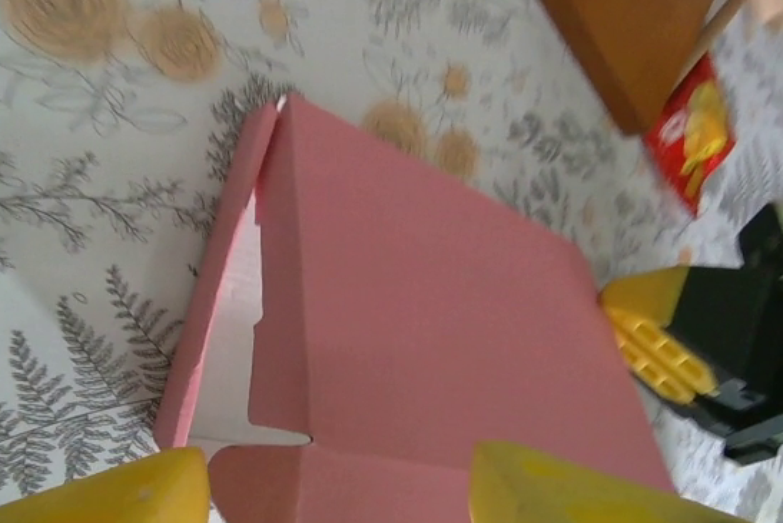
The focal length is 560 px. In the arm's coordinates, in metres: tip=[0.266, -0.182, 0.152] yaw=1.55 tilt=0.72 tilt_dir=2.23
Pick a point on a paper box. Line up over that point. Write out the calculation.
Paper box: at (431, 324)
Going straight down, the gripper lands at: (131, 357)
Offset right in the picture: about 0.078 m
Offset up in the picture: about 0.013 m
Picture right, in the arm's axes = (cos(yaw), sin(yaw)) = (cos(1.55), sin(1.55)) = (0.021, 1.000)
Picture up, in the arm's axes = (-sin(yaw), cos(yaw)) = (-1.000, 0.021)
Move = offset right * picture right + offset up * picture up = 0.078 * (0.021, 1.000) + 0.013 * (-1.000, 0.021) = (-0.011, 0.078) m
New position = tip + move = (0.266, -0.182) + (-0.011, 0.078) = (0.255, -0.104) m
Distance to move = sqrt((-0.011)^2 + 0.078^2) = 0.079 m
Lined up already (within 0.02 m)? 0.079 >= 0.02, so no
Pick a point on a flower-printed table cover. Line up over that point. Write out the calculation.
Flower-printed table cover: at (69, 72)
Going straight down, the gripper lands at: (131, 357)
Offset right in the picture: about -0.019 m
Offset up in the picture: about 0.101 m
Picture right, in the arm's axes = (cos(yaw), sin(yaw)) = (cos(1.55), sin(1.55)) = (0.021, 1.000)
Picture up, in the arm's axes = (-sin(yaw), cos(yaw)) = (-1.000, 0.021)
Move = offset right * picture right + offset up * picture up = -0.019 * (0.021, 1.000) + 0.101 * (-1.000, 0.021) = (-0.101, -0.017) m
New position = tip + move = (0.266, -0.182) + (-0.101, -0.017) = (0.165, -0.199) m
Distance to move = sqrt((-0.101)^2 + (-0.017)^2) = 0.102 m
Lined up already (within 0.02 m)? 0.102 >= 0.02, so no
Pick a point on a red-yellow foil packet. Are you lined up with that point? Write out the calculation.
Red-yellow foil packet: at (692, 138)
Going straight down, the gripper lands at: (131, 357)
Offset right in the picture: about 0.378 m
Offset up in the picture: about 0.113 m
Picture right, in the arm's axes = (cos(yaw), sin(yaw)) = (cos(1.55), sin(1.55)) = (0.021, 1.000)
Picture up, in the arm's axes = (-sin(yaw), cos(yaw)) = (-1.000, 0.021)
Move = offset right * picture right + offset up * picture up = 0.378 * (0.021, 1.000) + 0.113 * (-1.000, 0.021) = (-0.105, 0.380) m
New position = tip + move = (0.266, -0.182) + (-0.105, 0.380) = (0.161, 0.198) m
Distance to move = sqrt((-0.105)^2 + 0.380^2) = 0.394 m
Lined up (within 0.02 m)? 0.394 >= 0.02, so no
